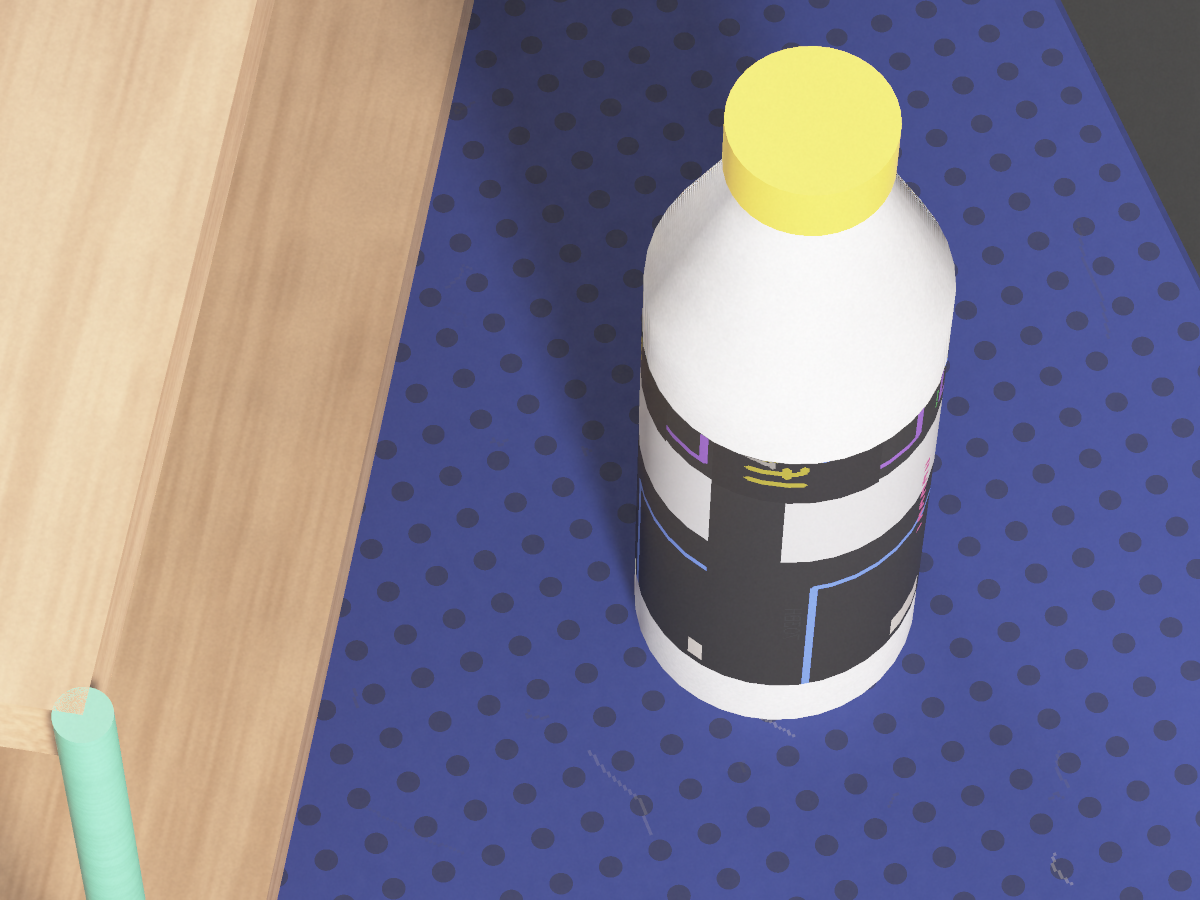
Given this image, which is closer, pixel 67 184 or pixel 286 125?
pixel 67 184

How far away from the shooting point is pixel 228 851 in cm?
97.6

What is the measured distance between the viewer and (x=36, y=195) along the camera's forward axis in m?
0.777

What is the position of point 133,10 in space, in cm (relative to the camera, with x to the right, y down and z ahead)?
(-7.2, -6.8, 79.3)

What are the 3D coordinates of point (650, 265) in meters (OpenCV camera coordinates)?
(0.009, -0.033, 0.914)

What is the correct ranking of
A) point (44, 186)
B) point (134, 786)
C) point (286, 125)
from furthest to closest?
1. point (286, 125)
2. point (134, 786)
3. point (44, 186)

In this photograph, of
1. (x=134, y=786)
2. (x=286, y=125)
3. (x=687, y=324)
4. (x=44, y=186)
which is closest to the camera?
(x=44, y=186)

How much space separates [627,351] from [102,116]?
278mm

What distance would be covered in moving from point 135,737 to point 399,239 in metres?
0.122

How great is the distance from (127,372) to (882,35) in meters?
0.357

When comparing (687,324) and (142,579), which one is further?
(142,579)

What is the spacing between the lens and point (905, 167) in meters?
1.070

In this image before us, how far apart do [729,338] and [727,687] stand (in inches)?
4.79

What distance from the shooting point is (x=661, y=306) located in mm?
908

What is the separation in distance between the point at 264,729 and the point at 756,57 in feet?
0.629

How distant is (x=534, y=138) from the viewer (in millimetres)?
1073

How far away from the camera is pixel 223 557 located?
3.304ft

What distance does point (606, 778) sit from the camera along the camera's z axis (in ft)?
3.284

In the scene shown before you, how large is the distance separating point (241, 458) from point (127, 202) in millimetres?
245

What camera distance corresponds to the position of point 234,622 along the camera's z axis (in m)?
1.000

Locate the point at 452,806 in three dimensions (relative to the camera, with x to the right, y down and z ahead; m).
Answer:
(-0.029, 0.069, 0.998)

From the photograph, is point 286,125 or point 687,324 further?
point 286,125

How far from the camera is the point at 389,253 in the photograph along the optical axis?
1.041 meters
